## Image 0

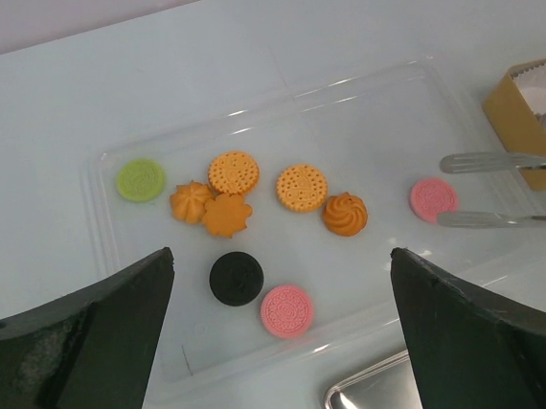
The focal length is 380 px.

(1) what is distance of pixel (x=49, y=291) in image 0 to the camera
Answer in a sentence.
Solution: In camera coordinates, pixel (x=49, y=291) in image 0 has a depth of 326 mm.
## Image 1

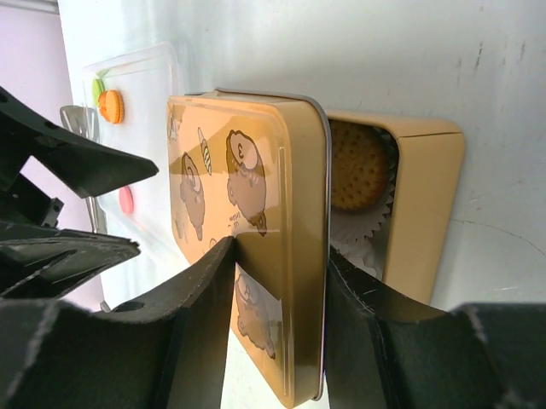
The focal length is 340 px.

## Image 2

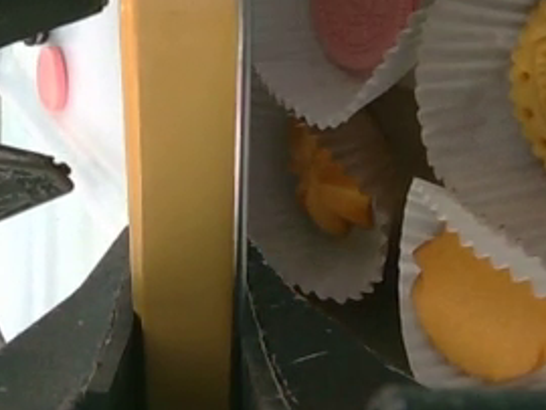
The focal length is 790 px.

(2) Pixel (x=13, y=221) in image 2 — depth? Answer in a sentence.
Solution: The distance from the camera to pixel (x=13, y=221) in image 2 is 696 mm.
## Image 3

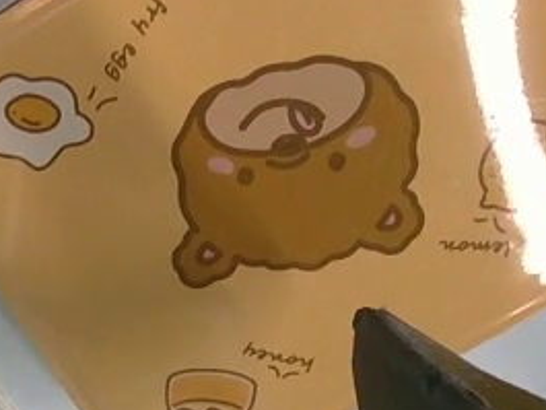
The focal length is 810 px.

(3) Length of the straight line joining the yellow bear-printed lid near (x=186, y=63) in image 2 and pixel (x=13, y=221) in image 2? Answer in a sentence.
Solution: Measured in 3D, the distance from the yellow bear-printed lid near (x=186, y=63) in image 2 to pixel (x=13, y=221) in image 2 is 652 mm.
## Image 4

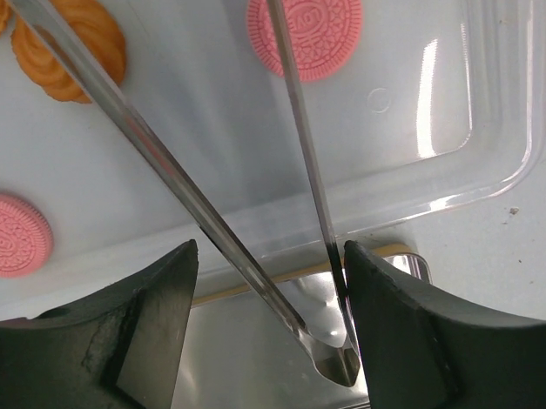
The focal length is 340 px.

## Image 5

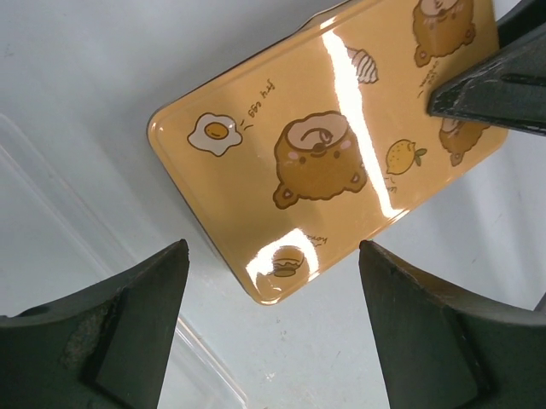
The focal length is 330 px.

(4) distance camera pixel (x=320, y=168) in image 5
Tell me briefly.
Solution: The scene depth at pixel (x=320, y=168) in image 5 is 171 mm.
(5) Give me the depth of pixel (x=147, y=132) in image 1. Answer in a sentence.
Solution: From the lens, pixel (x=147, y=132) in image 1 is about 418 mm away.
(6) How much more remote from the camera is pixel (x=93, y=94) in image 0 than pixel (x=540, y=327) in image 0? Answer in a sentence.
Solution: The front-to-back separation from pixel (x=540, y=327) in image 0 back to pixel (x=93, y=94) in image 0 is 337 mm.
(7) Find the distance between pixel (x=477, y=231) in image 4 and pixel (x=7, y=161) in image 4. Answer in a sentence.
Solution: The Euclidean distance from pixel (x=477, y=231) in image 4 to pixel (x=7, y=161) in image 4 measures 231 mm.
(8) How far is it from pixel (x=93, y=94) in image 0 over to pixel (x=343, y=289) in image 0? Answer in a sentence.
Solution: Pixel (x=343, y=289) in image 0 lies at a distance from pixel (x=93, y=94) in image 0 of about 330 mm.
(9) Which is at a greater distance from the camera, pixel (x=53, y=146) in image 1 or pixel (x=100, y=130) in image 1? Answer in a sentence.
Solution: Out of pixel (x=53, y=146) in image 1 and pixel (x=100, y=130) in image 1, the one further from the camera is pixel (x=100, y=130) in image 1.
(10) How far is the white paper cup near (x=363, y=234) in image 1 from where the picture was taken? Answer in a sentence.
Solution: The distance from the camera to the white paper cup near (x=363, y=234) in image 1 is 158 mm.
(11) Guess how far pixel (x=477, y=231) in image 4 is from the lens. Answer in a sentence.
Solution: The camera is separated from pixel (x=477, y=231) in image 4 by 171 mm.
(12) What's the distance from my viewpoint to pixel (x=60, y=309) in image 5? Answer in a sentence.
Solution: Seen from the camera, pixel (x=60, y=309) in image 5 lies at a depth of 74 mm.
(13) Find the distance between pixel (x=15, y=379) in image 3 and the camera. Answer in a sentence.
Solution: Pixel (x=15, y=379) in image 3 appears at a camera distance of 217 mm.
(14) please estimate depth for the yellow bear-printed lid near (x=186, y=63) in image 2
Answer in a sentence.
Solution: The yellow bear-printed lid near (x=186, y=63) in image 2 has a depth from the camera of 85 mm.
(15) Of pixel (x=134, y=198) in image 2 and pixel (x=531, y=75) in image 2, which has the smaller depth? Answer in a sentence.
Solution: Of pixel (x=134, y=198) in image 2 and pixel (x=531, y=75) in image 2, the camera is closer to pixel (x=134, y=198) in image 2.
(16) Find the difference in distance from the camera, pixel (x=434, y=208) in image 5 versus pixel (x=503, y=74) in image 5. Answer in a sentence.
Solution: Compared with pixel (x=503, y=74) in image 5, pixel (x=434, y=208) in image 5 is farther from the lens by 144 mm.
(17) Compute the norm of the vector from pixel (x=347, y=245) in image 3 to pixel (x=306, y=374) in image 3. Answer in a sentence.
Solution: The actual distance between pixel (x=347, y=245) in image 3 and pixel (x=306, y=374) in image 3 is close to 34 mm.
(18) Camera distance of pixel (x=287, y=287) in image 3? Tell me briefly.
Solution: Pixel (x=287, y=287) in image 3 sits 192 mm from the camera.
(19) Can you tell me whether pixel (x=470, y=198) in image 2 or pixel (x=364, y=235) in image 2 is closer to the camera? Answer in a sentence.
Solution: Between pixel (x=470, y=198) in image 2 and pixel (x=364, y=235) in image 2, the one closer to the camera is pixel (x=470, y=198) in image 2.
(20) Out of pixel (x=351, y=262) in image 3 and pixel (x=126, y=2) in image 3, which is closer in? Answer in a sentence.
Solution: Weighing pixel (x=351, y=262) in image 3 against pixel (x=126, y=2) in image 3 for camera distance, the nearer is pixel (x=126, y=2) in image 3.
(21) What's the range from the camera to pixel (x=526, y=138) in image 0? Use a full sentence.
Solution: The camera's distance to pixel (x=526, y=138) in image 0 comes out to 346 mm.
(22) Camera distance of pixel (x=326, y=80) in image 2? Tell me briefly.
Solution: Pixel (x=326, y=80) in image 2 is at a depth of 243 mm.
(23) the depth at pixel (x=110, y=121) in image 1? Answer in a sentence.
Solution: The z-distance from the camera to pixel (x=110, y=121) in image 1 is 488 mm.
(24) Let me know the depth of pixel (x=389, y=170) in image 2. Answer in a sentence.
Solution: Relative to the camera, pixel (x=389, y=170) in image 2 sits at a depth of 225 mm.
